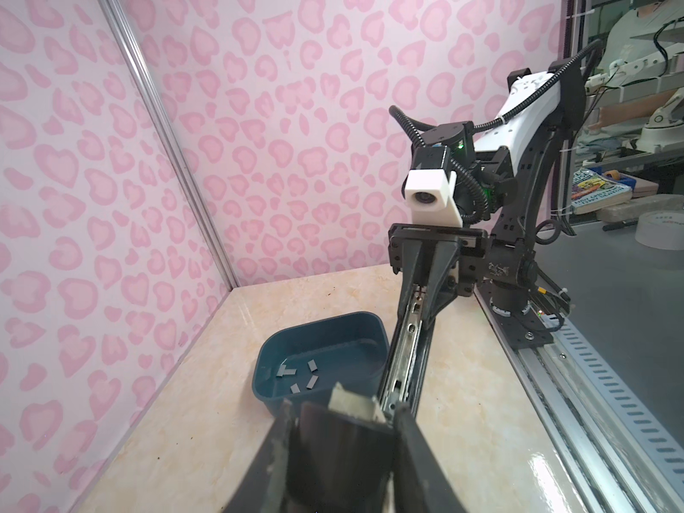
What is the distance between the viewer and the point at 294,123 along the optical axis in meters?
0.787

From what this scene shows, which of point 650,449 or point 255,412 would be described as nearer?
point 650,449

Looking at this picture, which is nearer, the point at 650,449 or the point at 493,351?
the point at 650,449

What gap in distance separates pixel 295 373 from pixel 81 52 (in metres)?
0.782

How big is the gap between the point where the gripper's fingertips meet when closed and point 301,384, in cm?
49.4

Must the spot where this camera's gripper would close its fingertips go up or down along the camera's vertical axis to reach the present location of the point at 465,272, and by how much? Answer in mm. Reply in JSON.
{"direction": "up", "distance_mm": 35}

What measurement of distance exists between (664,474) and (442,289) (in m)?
0.333

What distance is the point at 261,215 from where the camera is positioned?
2.969ft

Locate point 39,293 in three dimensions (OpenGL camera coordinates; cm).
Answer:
(-50.5, -5.8, -47.8)

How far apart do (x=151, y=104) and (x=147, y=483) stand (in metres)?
0.801

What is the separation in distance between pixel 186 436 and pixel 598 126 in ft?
5.688

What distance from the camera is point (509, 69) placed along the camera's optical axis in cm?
70.3

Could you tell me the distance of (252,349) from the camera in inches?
26.57

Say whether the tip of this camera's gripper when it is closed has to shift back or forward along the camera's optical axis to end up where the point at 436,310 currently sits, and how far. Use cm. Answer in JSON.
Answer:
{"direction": "forward", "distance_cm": 17.9}

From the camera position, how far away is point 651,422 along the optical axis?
372mm

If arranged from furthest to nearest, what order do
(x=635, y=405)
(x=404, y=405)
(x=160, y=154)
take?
(x=160, y=154) > (x=635, y=405) > (x=404, y=405)

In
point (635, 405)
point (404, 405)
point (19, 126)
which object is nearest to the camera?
point (404, 405)

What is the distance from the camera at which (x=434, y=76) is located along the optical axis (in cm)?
71.9

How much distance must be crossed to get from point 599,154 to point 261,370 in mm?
1463

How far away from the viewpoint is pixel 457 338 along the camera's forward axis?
0.562 m

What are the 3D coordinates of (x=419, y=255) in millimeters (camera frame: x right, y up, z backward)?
(77, 1, -288)

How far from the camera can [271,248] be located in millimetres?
951

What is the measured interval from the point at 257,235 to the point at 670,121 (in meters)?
1.477

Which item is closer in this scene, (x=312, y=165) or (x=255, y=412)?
(x=255, y=412)

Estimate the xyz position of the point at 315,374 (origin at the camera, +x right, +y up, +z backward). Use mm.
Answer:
(-52, -215, -562)

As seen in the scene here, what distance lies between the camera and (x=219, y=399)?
57.0cm

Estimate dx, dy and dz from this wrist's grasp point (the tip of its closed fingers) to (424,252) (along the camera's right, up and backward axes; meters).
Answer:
(0.085, 0.054, -0.199)
